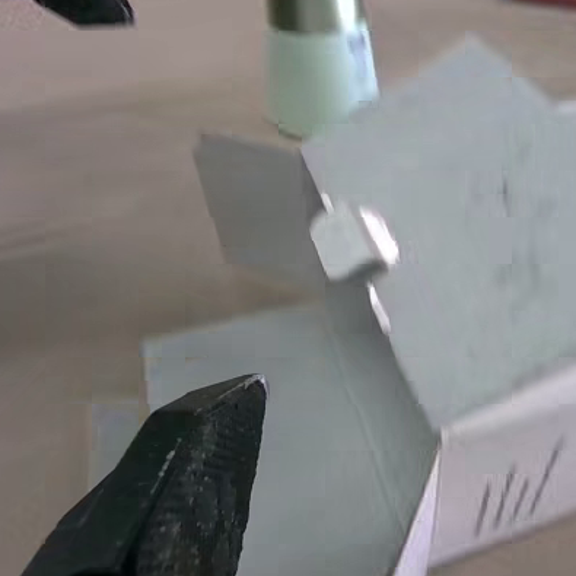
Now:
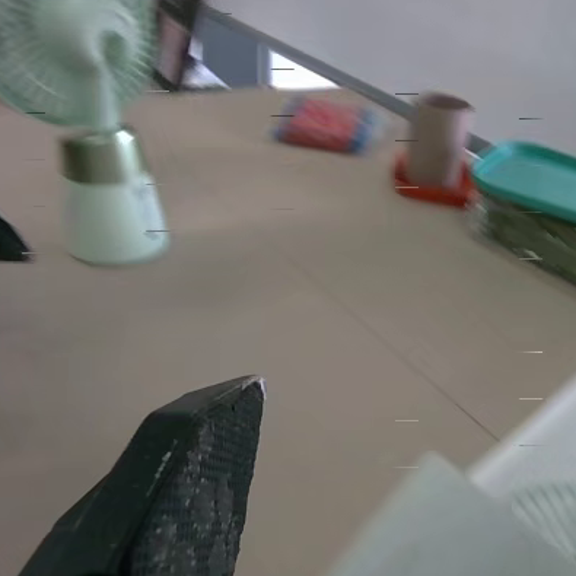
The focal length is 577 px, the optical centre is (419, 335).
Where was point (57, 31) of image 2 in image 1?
out of view
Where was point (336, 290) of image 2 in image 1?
out of view
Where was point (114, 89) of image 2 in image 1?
out of view
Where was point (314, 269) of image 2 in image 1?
hidden
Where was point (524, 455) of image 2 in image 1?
out of view
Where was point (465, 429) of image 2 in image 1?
out of view
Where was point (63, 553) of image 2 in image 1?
on the gripper
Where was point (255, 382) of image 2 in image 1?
on the gripper
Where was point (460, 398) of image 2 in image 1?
out of view
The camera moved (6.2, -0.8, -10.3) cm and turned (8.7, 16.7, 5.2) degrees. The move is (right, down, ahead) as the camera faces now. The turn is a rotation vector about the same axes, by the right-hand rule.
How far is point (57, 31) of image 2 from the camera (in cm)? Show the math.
Same point in image 1: out of view, so can't triangulate
Depth ≈ 39.5 cm
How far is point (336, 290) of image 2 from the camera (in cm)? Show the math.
Same point in image 1: out of view, so can't triangulate
Depth ≈ 49.0 cm
